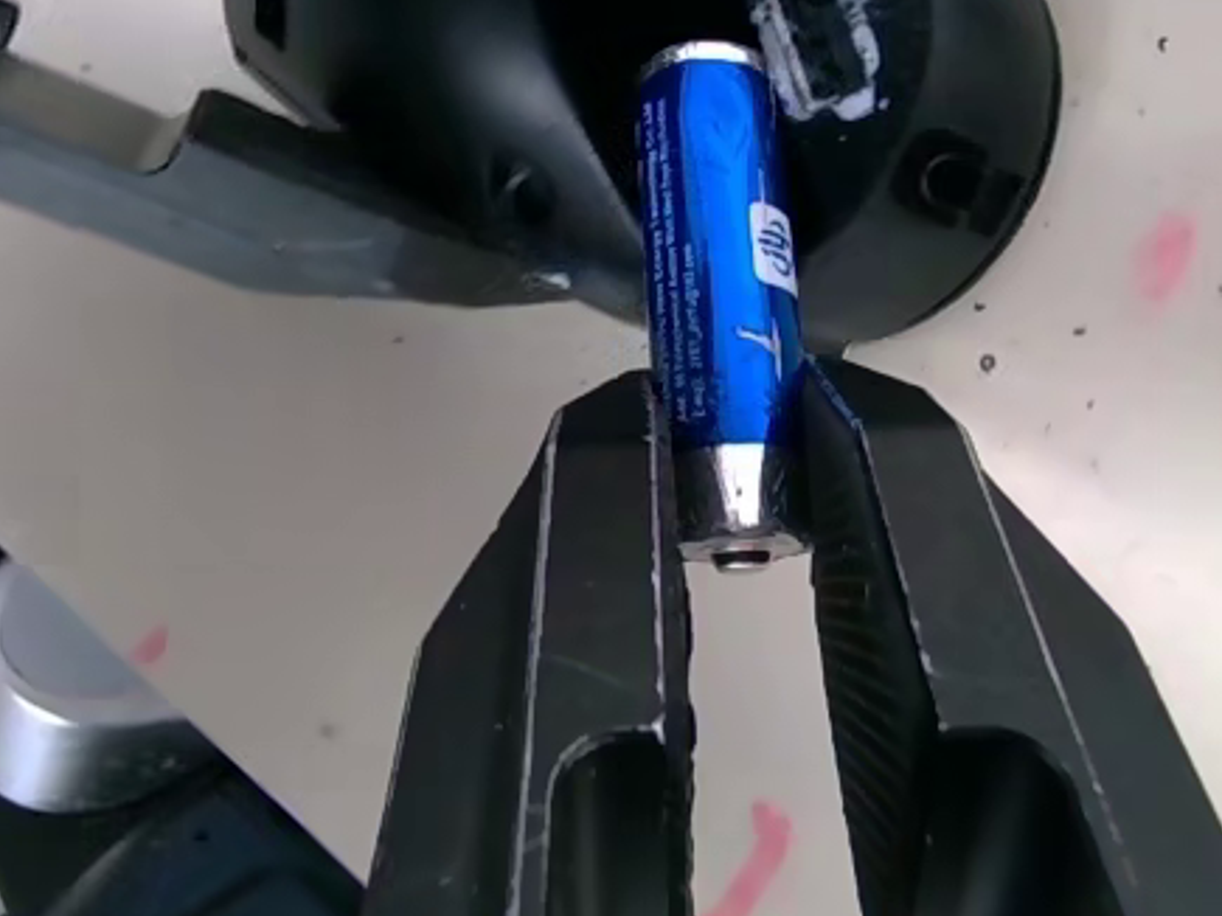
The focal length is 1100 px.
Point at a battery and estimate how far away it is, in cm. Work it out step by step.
Pixel: (714, 299)
Edges: (704, 42), (742, 566)
Size in the image = sqrt((742 - 704)^2 + (566 - 42)^2) = 525 px
Actual size ≈ 4.9 cm
Depth = focal length * actual size / size in the image = 1100 * 4.9 / 525 = 10.3 cm
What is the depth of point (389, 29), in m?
0.12
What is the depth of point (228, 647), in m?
0.17
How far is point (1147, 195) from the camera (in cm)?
11.9
